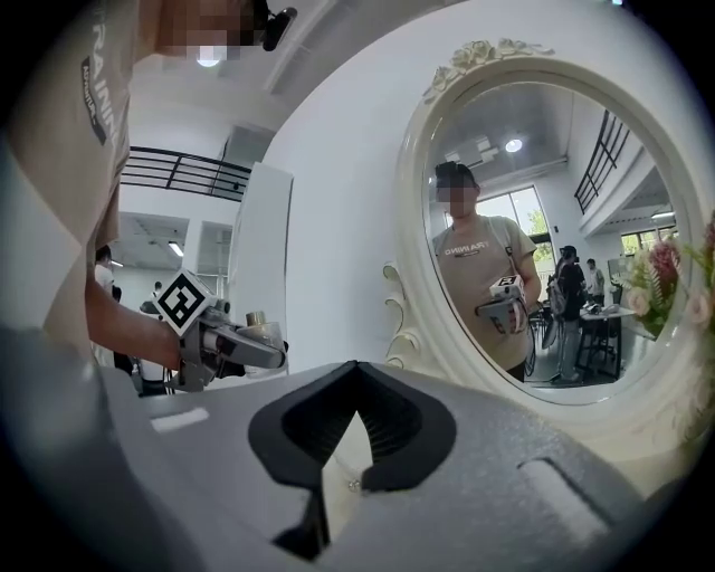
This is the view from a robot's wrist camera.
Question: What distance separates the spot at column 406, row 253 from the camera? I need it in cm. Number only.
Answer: 27.6

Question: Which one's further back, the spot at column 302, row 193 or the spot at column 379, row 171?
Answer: spot at column 302, row 193

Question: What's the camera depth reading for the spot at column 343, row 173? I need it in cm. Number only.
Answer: 52.9

